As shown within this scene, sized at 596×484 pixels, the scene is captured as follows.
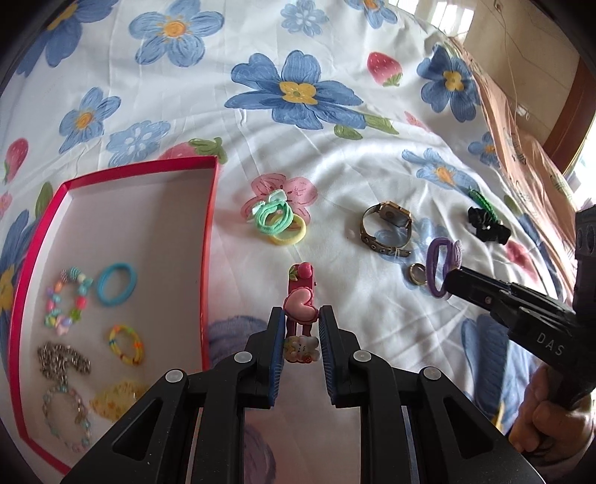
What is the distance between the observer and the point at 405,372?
2.87 inches

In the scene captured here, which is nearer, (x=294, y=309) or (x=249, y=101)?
(x=294, y=309)

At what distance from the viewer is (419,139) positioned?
1.371 feet

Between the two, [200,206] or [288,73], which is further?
[288,73]

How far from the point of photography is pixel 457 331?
16.8 cm

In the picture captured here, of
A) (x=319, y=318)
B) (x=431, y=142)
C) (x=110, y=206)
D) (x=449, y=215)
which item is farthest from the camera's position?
(x=431, y=142)

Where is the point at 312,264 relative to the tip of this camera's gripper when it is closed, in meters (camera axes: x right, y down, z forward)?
(0.010, -0.027, 0.064)

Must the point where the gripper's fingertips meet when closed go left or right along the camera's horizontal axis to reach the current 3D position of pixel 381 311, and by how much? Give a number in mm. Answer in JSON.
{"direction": "right", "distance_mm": 65}

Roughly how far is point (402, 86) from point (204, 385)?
0.722 m

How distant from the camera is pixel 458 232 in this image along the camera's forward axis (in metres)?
0.249

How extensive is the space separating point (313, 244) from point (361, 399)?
0.508 feet

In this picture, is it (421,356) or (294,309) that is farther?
(421,356)

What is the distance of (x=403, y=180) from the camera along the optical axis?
27.3cm

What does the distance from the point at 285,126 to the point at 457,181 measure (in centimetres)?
31.5

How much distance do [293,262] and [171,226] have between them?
112mm

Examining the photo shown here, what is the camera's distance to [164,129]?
26.8cm

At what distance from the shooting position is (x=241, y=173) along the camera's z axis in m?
0.246

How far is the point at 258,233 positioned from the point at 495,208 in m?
0.420

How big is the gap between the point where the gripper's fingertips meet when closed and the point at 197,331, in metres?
0.072

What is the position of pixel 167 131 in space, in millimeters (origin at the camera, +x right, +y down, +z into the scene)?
(-204, -187, 267)

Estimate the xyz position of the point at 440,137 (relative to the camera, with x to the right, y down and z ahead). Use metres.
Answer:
(0.378, -0.318, 0.479)

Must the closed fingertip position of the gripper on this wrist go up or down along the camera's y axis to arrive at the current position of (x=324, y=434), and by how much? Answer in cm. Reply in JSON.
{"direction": "down", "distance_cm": 8.2}

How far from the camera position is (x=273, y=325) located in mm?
102

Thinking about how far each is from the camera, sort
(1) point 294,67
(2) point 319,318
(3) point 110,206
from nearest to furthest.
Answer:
(2) point 319,318 → (3) point 110,206 → (1) point 294,67

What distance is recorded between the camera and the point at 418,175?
304 millimetres

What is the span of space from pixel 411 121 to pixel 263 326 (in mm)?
579

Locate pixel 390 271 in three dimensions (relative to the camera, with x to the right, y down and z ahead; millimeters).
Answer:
(83, 15, 203)
